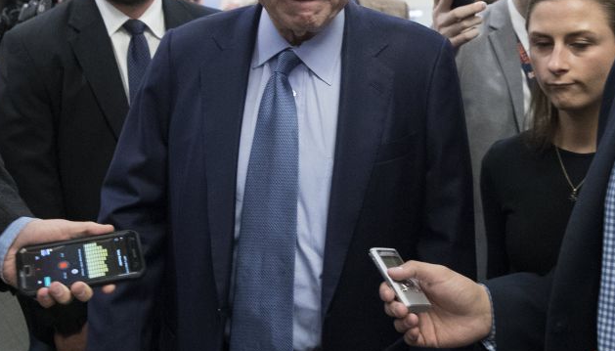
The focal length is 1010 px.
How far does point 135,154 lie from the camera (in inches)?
90.0

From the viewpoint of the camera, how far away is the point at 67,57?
10.4 feet

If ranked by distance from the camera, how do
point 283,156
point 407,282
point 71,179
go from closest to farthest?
1. point 407,282
2. point 283,156
3. point 71,179

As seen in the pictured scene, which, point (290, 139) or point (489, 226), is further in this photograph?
point (489, 226)

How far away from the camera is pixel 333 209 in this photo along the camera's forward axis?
2.12 m

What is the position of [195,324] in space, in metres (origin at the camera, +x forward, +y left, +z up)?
(2.19, 0.24, -0.32)

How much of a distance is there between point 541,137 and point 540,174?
0.39 ft

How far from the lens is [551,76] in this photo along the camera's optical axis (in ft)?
8.19

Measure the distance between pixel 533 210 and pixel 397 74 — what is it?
503mm

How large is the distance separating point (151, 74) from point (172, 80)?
0.18ft

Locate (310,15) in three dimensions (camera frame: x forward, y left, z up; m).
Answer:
(2.19, -0.01, 0.35)

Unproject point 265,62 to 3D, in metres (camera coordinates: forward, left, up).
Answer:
(2.28, 0.09, 0.26)

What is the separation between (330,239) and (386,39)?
485 millimetres

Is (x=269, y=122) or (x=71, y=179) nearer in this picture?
(x=269, y=122)

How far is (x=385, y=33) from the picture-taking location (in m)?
2.29

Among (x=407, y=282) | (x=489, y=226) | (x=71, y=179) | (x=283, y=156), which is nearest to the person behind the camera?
(x=407, y=282)

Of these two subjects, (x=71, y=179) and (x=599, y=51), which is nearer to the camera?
(x=599, y=51)

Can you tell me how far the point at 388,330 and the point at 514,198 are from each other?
1.66ft

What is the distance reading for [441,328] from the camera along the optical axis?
1803 mm

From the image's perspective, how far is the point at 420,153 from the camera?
2237 mm

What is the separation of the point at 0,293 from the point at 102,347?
0.85ft

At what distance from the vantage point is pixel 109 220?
225 centimetres

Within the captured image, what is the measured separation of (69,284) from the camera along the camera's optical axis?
183 centimetres
